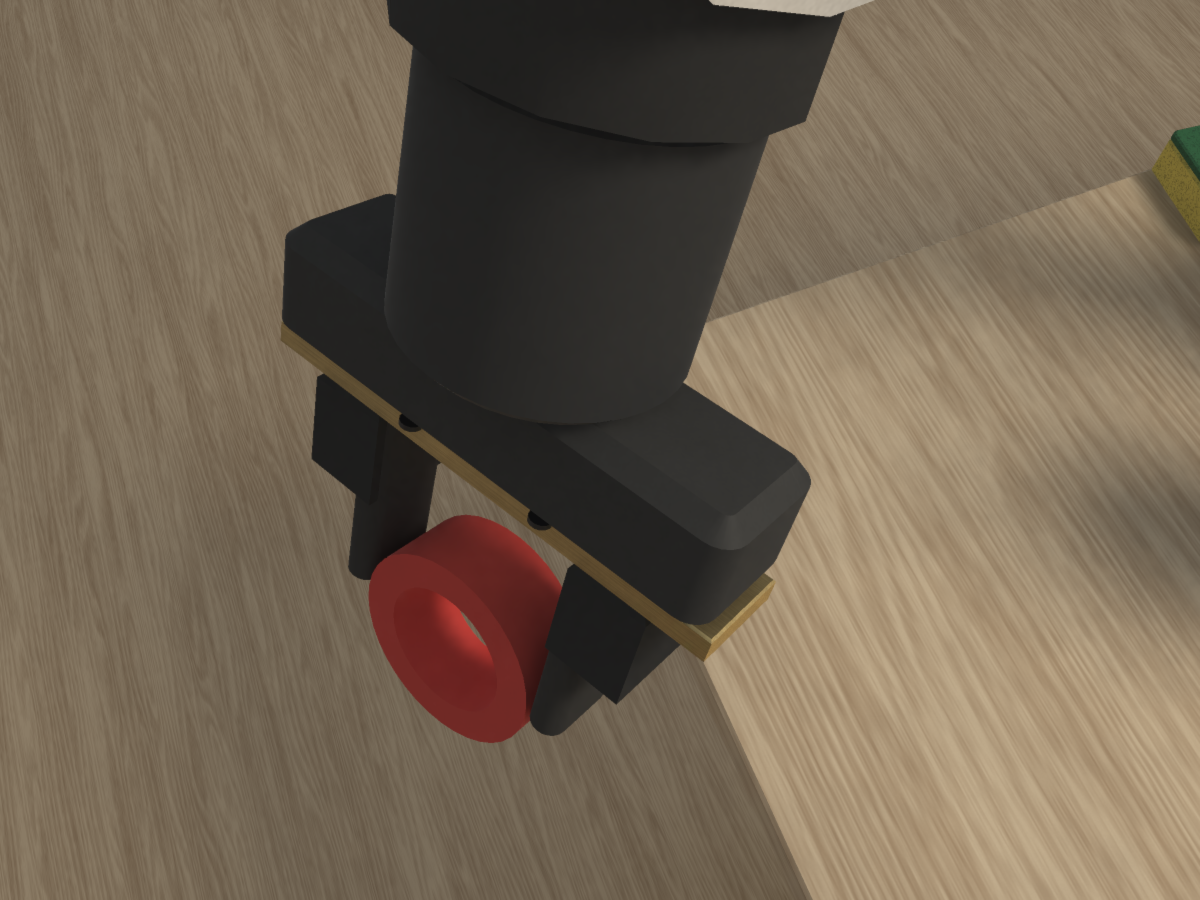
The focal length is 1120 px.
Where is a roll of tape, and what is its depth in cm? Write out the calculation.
Location: (442, 637)
Edges: (410, 543), (534, 698)
Size in pixels = √((534 − 410)² + (698 − 543)²) = 198 px
Physical size ≈ 4.3 cm
Depth = focal length × physical size ÷ size in pixels = 1120 × 4.3 ÷ 198 = 24.3 cm
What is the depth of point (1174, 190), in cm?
66.3
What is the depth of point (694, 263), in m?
0.17
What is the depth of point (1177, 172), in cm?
65.7
